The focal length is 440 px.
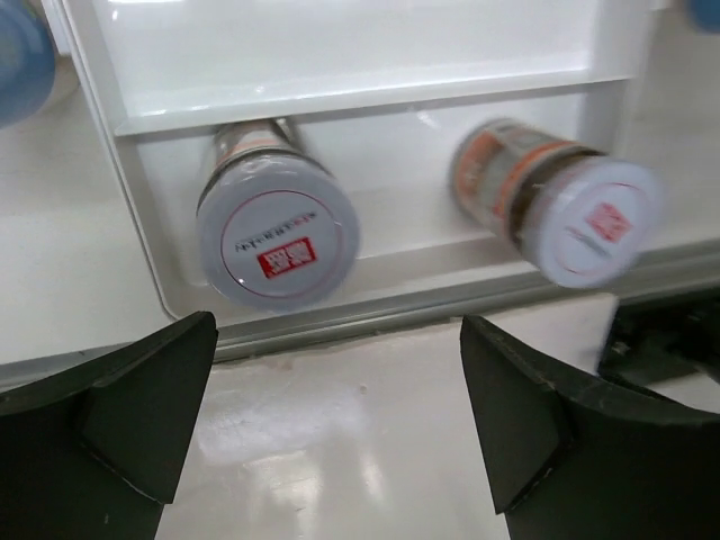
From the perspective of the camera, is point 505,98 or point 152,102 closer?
point 152,102

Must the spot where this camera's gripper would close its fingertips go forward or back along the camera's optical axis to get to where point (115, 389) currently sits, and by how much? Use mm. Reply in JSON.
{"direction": "back", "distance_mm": 59}

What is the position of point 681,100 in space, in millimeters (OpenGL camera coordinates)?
(218, 115, -289)

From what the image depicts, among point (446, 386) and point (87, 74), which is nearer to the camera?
point (87, 74)

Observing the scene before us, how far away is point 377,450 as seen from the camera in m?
0.382

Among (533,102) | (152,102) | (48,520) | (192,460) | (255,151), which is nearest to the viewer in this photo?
(48,520)

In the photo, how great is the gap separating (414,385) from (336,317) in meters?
0.093

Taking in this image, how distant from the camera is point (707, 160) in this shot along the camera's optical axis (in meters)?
0.318

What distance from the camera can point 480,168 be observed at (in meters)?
0.240

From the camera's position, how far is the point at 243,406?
0.325 metres

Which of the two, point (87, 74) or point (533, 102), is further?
point (533, 102)

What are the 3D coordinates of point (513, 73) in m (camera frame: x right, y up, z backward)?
(0.093, 0.115, -0.250)

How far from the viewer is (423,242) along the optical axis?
0.293 metres

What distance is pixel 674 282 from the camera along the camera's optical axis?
375mm

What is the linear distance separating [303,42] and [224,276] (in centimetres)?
13.0

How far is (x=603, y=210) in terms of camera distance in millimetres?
192

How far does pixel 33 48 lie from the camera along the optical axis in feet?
0.517

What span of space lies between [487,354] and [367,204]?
0.166 m

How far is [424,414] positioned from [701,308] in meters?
0.260

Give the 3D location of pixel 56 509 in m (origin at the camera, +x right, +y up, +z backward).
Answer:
(-0.050, -0.040, -0.075)

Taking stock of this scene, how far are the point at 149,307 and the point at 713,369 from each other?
0.444m

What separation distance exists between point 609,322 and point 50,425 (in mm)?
400

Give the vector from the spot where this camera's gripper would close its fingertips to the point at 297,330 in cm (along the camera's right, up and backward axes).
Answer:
(-3.3, -2.3, -16.2)

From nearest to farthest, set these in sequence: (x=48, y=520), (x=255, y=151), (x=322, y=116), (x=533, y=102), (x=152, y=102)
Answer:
(x=48, y=520) → (x=255, y=151) → (x=152, y=102) → (x=322, y=116) → (x=533, y=102)

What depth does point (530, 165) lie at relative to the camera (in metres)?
0.209

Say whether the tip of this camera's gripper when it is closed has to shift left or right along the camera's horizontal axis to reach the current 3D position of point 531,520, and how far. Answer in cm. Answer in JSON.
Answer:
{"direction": "right", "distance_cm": 4.2}

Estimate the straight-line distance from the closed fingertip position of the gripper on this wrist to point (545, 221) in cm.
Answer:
10.7
